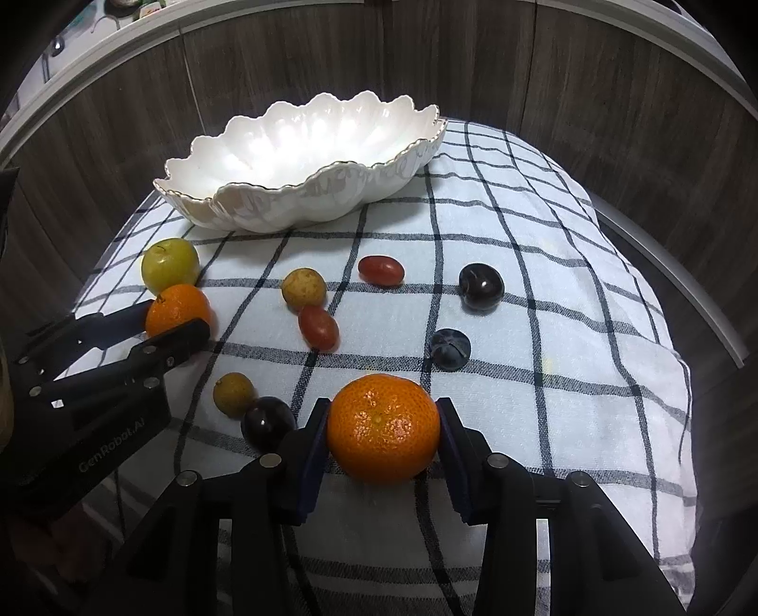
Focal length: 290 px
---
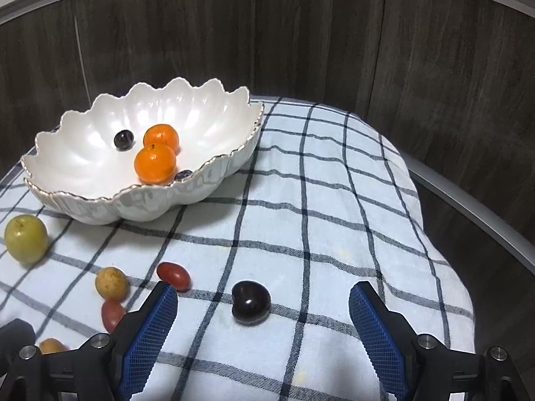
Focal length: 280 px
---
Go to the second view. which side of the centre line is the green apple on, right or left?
Left

